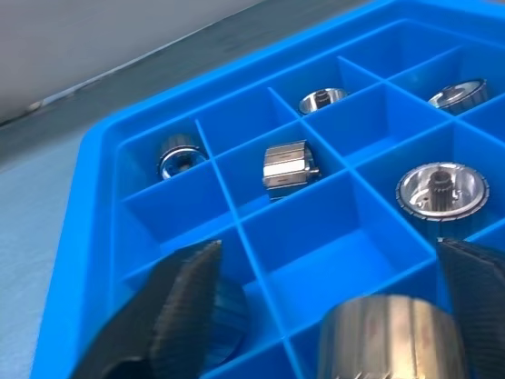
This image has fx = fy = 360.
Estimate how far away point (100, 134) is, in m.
0.21
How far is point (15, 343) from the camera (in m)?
0.19
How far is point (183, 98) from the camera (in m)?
0.22
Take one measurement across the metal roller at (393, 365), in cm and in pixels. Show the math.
Physical size ~ 3.4 cm
Endpoints: (319, 365), (465, 365)
Apparent size = 465 - 319 = 146 px
